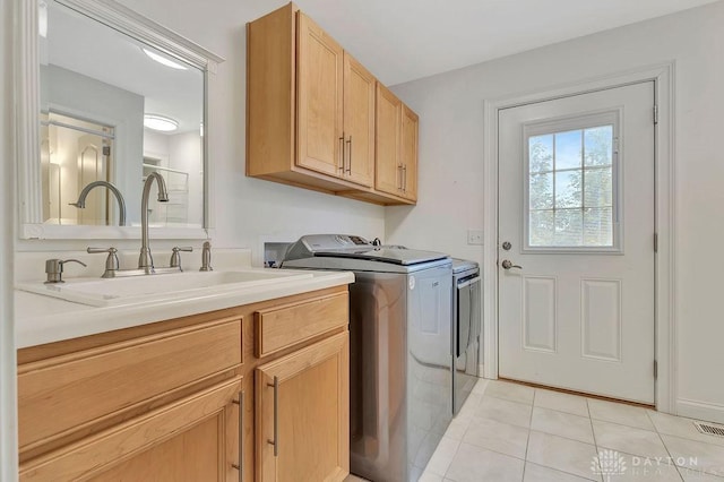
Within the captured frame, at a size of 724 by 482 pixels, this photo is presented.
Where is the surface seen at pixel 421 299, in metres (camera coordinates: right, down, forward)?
(0.26, 0.26, 1.48)

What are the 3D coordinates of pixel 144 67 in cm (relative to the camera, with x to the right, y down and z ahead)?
(-84, -67, 129)

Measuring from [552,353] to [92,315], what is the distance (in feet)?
8.50

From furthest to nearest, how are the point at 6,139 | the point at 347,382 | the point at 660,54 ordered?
the point at 660,54
the point at 347,382
the point at 6,139

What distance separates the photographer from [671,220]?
78.1 inches

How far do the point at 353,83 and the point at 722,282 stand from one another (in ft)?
7.75

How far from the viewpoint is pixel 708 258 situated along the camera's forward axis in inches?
75.0

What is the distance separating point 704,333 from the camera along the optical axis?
6.28ft

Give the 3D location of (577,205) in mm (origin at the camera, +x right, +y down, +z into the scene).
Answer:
(1455, -241, 2250)

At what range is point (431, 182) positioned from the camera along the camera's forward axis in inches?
108

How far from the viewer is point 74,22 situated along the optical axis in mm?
1096

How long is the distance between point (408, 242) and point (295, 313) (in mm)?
1924

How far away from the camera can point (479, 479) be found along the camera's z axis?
1445mm

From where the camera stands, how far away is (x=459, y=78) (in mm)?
2631

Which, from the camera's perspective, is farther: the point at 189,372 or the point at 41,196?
the point at 41,196

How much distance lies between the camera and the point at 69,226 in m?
1.07

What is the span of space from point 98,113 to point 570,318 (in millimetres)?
2766

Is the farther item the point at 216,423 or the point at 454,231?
the point at 454,231

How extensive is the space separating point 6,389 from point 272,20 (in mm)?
1697

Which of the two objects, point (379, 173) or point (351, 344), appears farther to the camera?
point (379, 173)

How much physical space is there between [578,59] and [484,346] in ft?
6.92

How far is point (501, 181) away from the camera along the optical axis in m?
2.50

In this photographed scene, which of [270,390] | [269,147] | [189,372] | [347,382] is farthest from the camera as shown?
[269,147]
